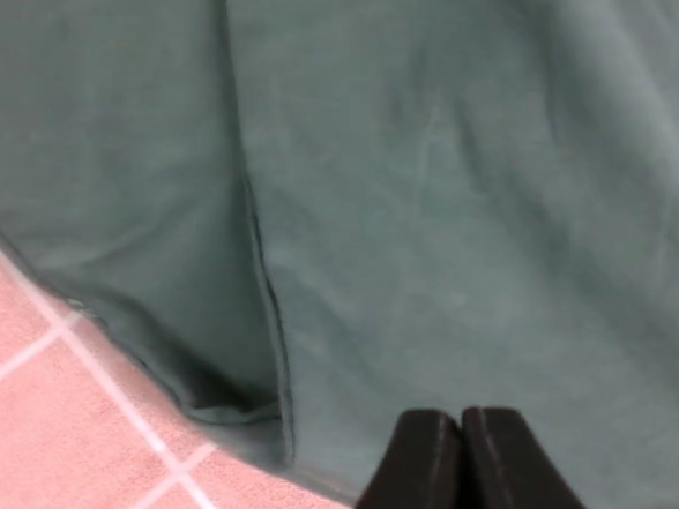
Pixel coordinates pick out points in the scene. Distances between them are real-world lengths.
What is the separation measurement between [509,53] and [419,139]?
35 mm

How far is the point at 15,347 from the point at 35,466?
31 millimetres

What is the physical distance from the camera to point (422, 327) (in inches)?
10.31

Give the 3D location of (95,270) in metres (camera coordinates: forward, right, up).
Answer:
(0.277, -0.063, -0.004)

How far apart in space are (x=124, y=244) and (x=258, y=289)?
0.124ft

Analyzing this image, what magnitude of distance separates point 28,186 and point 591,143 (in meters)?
0.15

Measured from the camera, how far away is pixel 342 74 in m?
0.28

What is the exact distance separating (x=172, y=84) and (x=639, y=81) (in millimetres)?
127

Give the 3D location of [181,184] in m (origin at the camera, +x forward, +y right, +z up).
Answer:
(0.280, -0.041, 0.019)

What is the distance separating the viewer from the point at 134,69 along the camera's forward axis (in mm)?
292

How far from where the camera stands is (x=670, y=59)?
27.6 cm

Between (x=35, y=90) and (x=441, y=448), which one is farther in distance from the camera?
(x=35, y=90)

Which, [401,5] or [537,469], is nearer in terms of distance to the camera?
[537,469]

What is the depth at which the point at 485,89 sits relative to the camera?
0.913 feet

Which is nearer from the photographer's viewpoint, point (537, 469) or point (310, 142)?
point (537, 469)

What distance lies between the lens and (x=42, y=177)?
0.29 m

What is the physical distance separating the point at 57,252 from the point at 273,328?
6.1cm

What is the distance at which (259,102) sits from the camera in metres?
0.28

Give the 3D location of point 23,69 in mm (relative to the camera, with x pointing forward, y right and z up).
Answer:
(296, -86, 51)

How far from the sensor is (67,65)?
0.968 ft

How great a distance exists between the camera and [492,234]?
268mm
